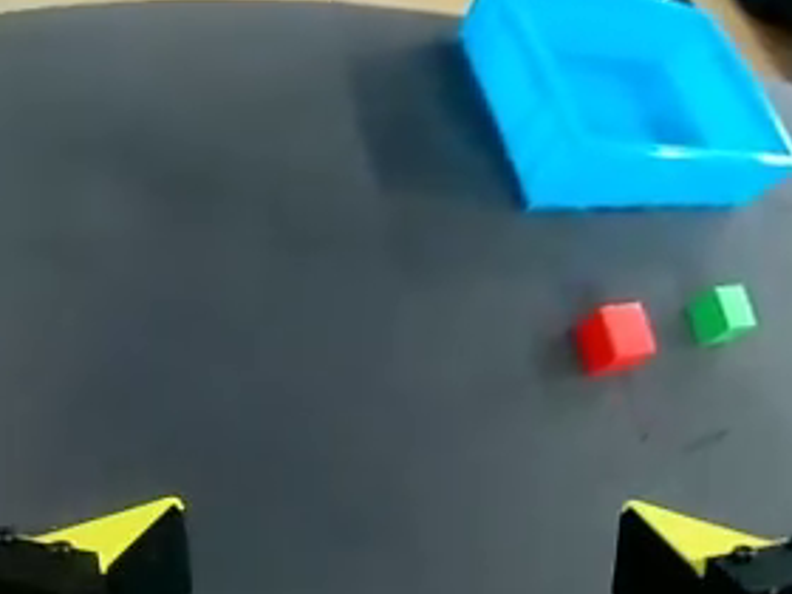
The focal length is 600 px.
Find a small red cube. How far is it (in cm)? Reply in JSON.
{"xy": [618, 338], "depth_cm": 29.8}
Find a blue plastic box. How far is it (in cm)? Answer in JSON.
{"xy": [629, 120], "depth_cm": 42.3}
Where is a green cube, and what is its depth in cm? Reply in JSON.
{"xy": [719, 315], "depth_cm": 33.6}
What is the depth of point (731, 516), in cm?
30.2
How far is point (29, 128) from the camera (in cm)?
27.9
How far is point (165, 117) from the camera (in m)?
0.314
